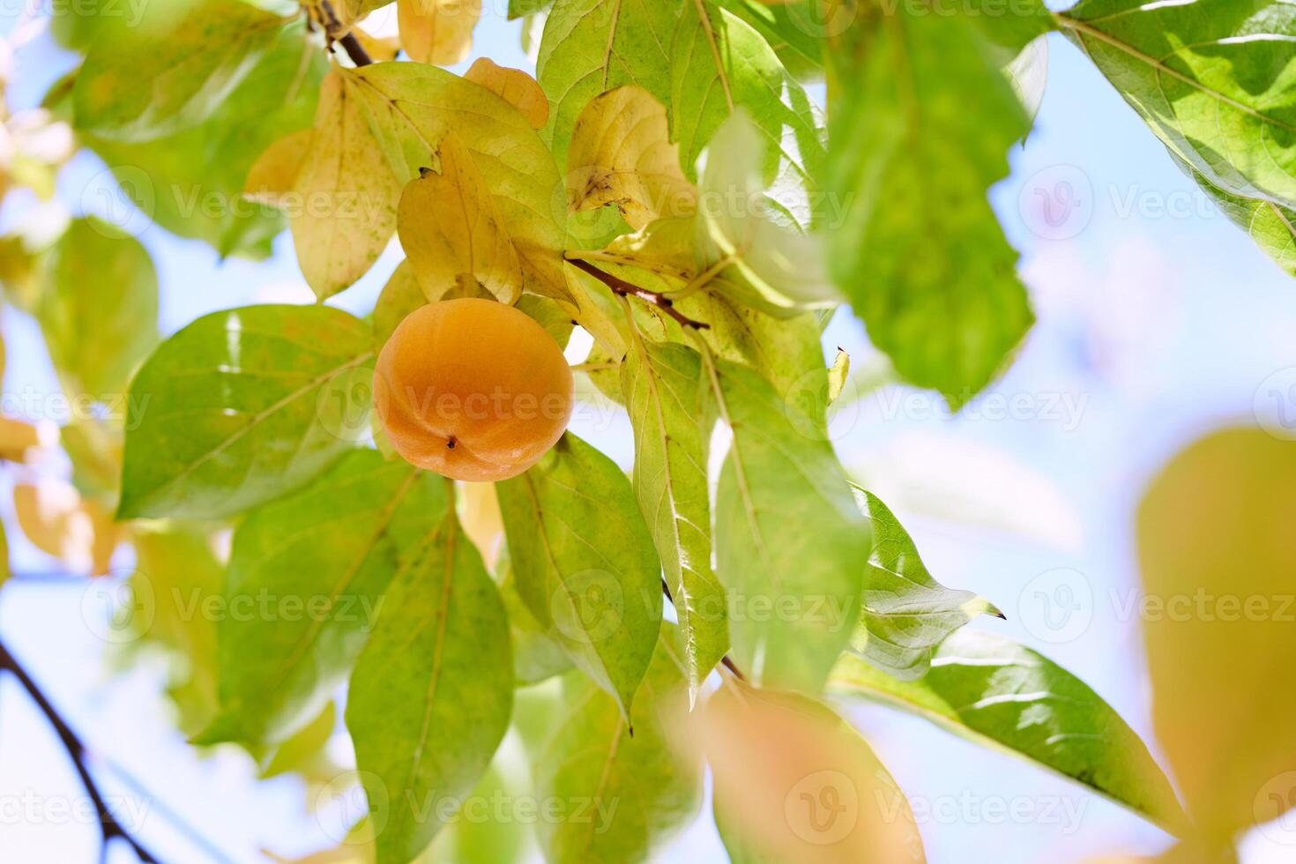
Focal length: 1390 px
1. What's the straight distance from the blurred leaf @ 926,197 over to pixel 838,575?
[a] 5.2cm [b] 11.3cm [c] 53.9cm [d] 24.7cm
b
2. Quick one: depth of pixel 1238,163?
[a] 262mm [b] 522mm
b
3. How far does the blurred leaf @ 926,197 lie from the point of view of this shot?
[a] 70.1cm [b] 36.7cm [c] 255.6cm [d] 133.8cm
b
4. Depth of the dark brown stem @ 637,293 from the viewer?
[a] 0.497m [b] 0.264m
a
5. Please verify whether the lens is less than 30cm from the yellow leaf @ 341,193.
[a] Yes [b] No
b
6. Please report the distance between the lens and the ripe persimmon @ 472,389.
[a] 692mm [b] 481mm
b
